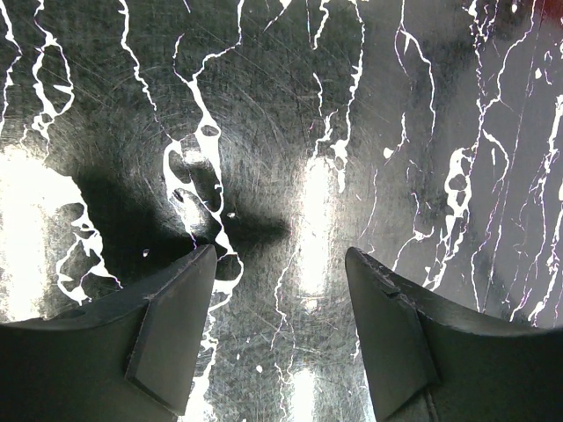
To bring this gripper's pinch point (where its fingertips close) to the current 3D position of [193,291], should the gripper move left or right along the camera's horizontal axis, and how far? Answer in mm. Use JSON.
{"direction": "left", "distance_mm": 29}

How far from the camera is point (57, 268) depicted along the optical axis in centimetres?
12.8

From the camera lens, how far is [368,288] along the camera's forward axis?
118 mm

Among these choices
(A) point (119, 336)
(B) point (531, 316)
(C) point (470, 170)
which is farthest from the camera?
(B) point (531, 316)

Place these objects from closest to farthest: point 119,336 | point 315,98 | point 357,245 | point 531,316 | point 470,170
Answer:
point 119,336 < point 315,98 < point 357,245 < point 470,170 < point 531,316

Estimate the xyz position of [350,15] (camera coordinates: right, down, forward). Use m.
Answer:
(0.032, -0.094, 0.160)

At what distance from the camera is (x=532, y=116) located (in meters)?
0.23

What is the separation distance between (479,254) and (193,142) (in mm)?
208

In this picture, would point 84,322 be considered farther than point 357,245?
No

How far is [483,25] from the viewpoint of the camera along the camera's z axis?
0.20 meters

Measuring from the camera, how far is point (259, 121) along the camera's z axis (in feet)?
0.50

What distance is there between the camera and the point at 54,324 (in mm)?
62

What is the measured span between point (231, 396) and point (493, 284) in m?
0.20

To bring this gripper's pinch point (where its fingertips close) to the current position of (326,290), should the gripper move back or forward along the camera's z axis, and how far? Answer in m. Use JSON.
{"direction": "forward", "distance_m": 0.036}

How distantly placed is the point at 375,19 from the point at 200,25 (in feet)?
0.28

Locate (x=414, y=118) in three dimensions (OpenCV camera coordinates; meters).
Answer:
(0.073, -0.053, 0.189)

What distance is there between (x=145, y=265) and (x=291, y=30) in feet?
0.39

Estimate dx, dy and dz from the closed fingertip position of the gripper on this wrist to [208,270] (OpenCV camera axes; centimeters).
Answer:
(-2.9, 0.4, -0.6)

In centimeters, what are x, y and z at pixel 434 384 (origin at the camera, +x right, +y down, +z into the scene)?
(3.0, 3.4, 6.8)

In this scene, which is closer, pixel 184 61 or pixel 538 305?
pixel 184 61

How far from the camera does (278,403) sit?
0.611 feet

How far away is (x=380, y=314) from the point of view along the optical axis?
10.4cm

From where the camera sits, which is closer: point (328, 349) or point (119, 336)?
point (119, 336)

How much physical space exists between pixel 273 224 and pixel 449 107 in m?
0.13

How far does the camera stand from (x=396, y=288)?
0.322 ft

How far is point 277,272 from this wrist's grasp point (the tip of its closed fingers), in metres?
0.02

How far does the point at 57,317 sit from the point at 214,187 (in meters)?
0.08
